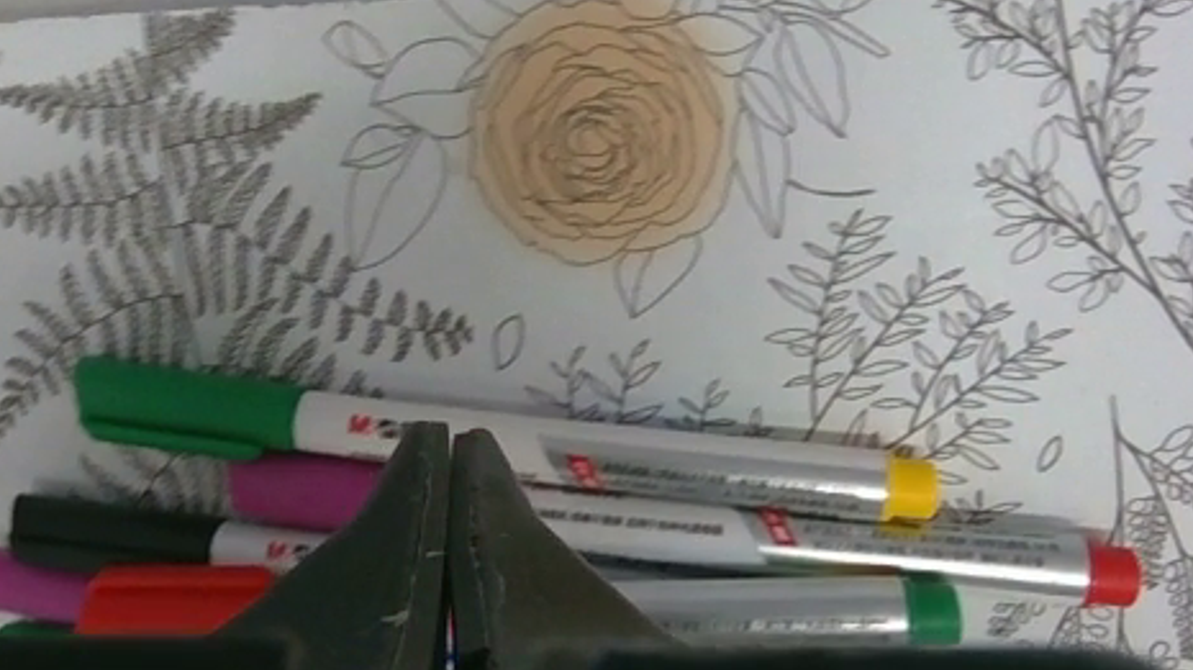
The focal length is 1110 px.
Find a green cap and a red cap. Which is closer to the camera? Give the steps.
Green cap: at (150, 406), depth ≈ 18.7 cm
Red cap: at (1117, 573), depth ≈ 16.1 cm
Compare the depths: 16.1 < 18.7
Closer: red cap
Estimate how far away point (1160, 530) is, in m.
0.166
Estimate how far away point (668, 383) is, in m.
0.177
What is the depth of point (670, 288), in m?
0.173
